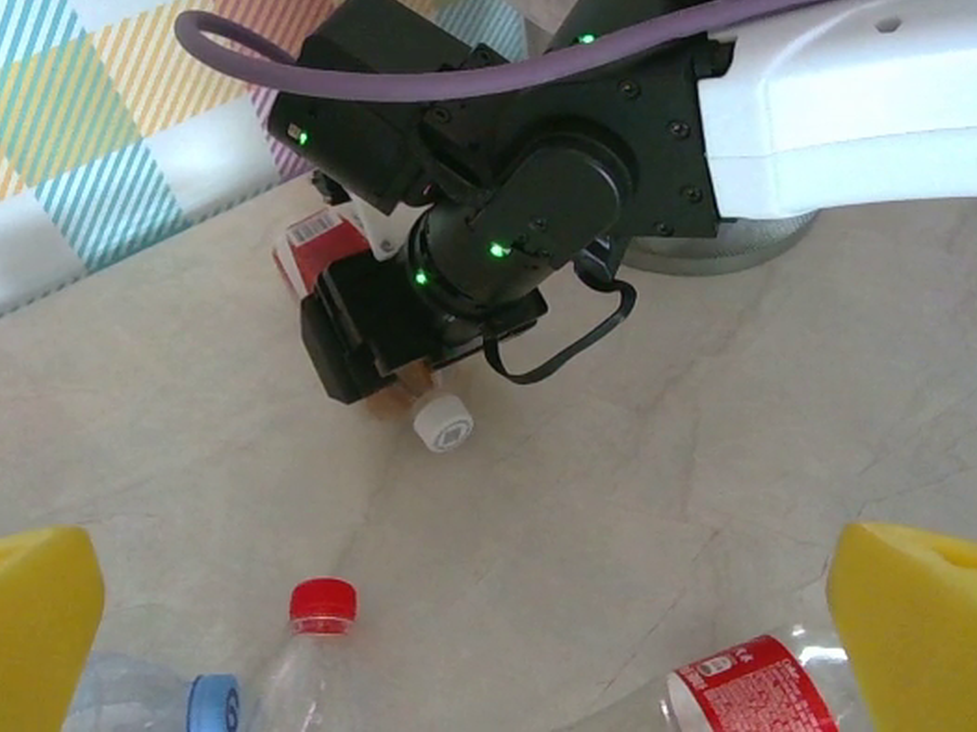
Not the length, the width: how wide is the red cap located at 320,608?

About 3.1 cm, judging by the image.

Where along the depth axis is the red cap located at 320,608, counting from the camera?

Depth: 34.0 cm.

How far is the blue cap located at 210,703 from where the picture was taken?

The blue cap located at 210,703 sits about 32.1 cm away.

